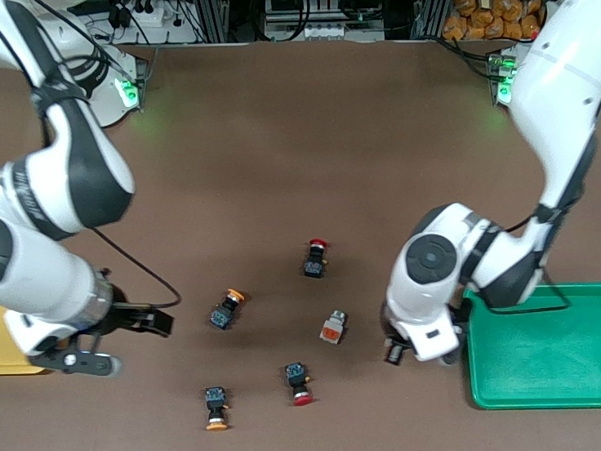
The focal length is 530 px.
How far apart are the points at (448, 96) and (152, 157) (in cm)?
72.8
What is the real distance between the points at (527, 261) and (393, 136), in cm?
64.5
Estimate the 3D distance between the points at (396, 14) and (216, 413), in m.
2.043
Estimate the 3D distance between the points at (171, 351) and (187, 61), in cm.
74.6
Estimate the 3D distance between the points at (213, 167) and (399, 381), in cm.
64.1
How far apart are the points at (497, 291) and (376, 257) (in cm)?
44.6
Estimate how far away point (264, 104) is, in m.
1.286
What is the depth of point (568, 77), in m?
0.633
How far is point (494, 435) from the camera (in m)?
1.022
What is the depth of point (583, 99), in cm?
64.3
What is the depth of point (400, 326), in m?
0.808
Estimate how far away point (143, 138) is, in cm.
127.1
